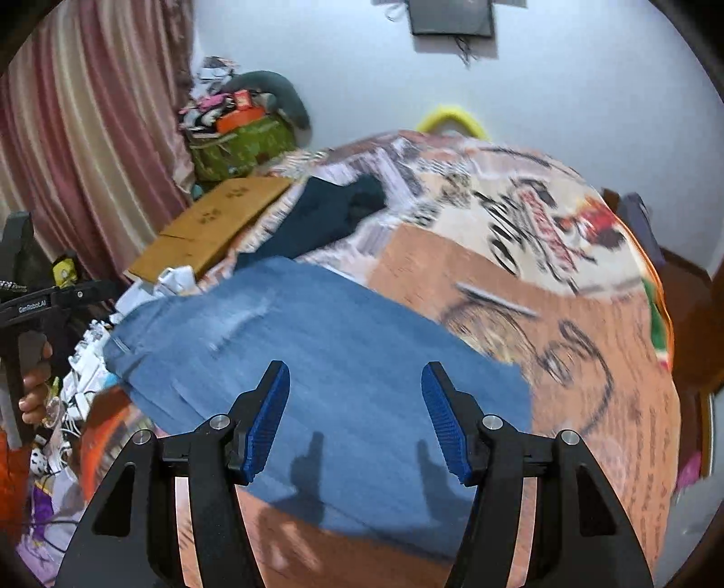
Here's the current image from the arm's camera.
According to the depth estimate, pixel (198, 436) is 64 millimetres from the camera.
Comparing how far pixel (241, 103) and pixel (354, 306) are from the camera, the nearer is pixel (354, 306).
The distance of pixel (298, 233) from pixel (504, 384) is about 410 millimetres.
